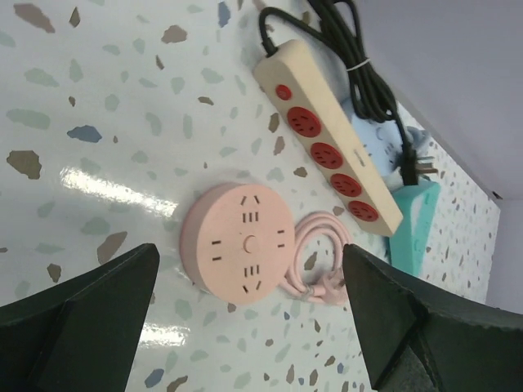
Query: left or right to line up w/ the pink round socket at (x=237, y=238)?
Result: Looks like left.
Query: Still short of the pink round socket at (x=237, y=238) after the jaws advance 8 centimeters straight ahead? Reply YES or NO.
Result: NO.
